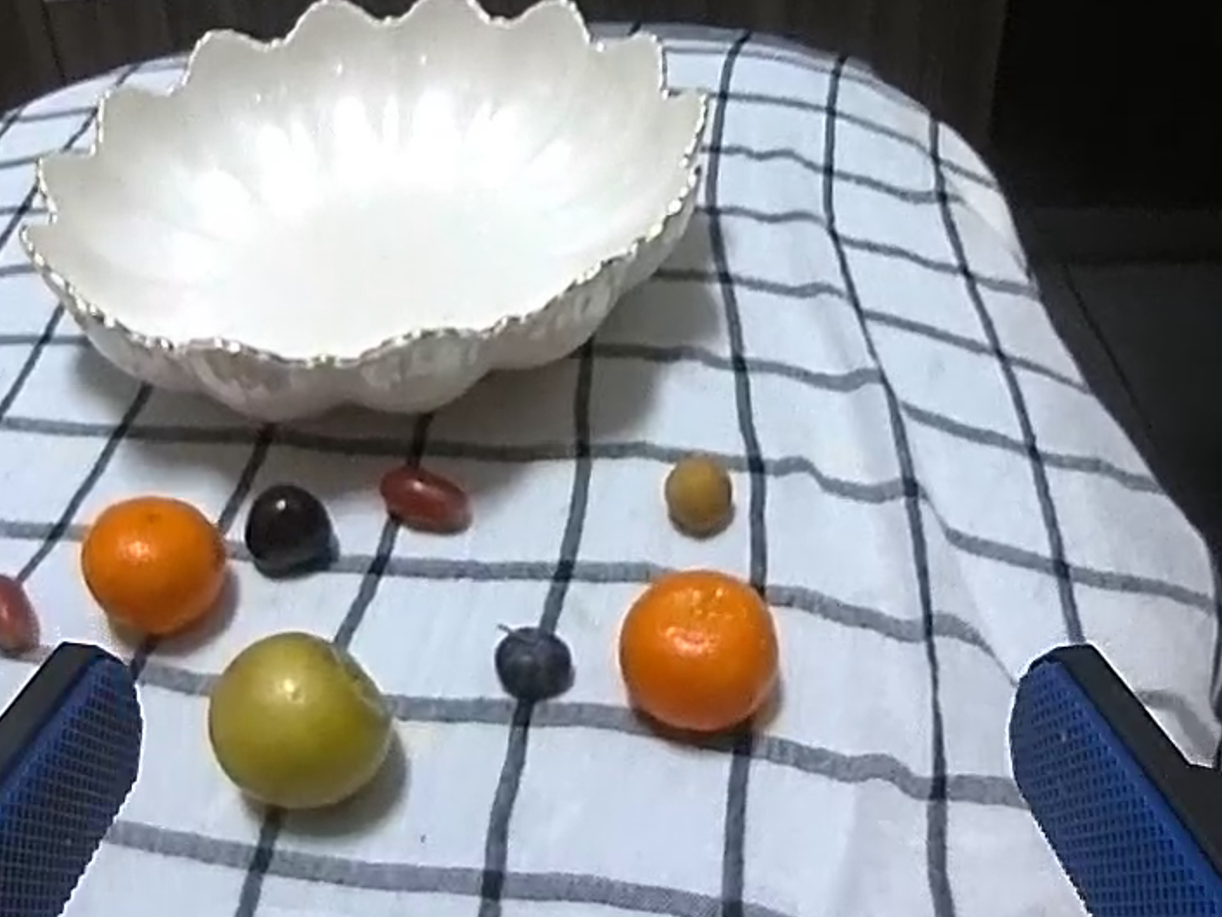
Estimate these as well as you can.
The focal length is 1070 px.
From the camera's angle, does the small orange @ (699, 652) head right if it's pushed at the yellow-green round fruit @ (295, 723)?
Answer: no
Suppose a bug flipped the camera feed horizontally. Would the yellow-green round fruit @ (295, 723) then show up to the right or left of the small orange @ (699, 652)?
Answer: right
